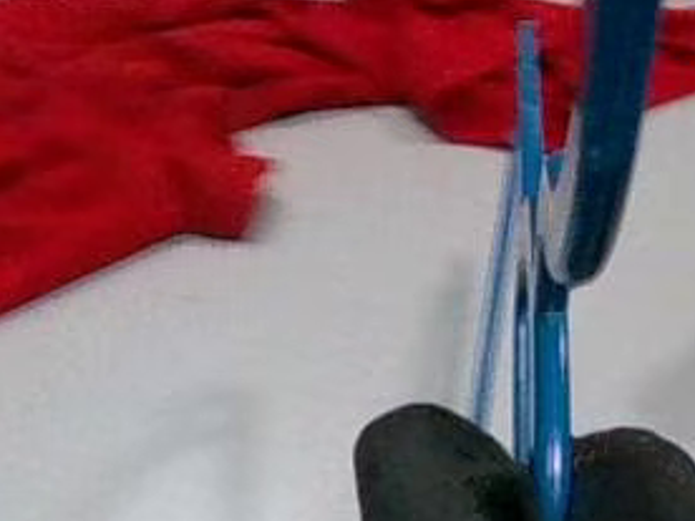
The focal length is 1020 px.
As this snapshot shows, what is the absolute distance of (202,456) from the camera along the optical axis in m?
0.280

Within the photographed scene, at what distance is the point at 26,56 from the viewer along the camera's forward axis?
49.3 cm

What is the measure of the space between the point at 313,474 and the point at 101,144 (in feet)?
0.713

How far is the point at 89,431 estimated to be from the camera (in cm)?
29.5

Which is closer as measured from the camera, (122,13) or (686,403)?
(686,403)

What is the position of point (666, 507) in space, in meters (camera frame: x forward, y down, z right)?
(0.072, 0.018, 0.024)

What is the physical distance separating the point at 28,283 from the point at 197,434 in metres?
0.111

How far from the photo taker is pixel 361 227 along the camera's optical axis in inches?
15.85

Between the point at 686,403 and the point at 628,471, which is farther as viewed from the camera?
the point at 686,403

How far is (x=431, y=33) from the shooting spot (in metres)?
0.533

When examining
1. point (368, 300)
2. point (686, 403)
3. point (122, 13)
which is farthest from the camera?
point (122, 13)

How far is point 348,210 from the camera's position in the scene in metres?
0.417

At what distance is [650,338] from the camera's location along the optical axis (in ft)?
1.051

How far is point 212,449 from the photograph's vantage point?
284 millimetres

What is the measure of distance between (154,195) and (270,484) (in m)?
0.166

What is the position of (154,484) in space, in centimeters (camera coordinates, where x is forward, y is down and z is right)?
(27.2, 6.0, -5.1)

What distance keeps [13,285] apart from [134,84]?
146mm

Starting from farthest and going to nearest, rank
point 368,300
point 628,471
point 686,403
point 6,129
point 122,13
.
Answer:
1. point 122,13
2. point 6,129
3. point 368,300
4. point 686,403
5. point 628,471

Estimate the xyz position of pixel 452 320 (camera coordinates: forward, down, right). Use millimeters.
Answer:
(337, 21, 35)

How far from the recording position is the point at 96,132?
44.4cm

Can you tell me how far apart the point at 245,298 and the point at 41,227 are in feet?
0.298

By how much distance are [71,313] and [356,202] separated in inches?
4.98
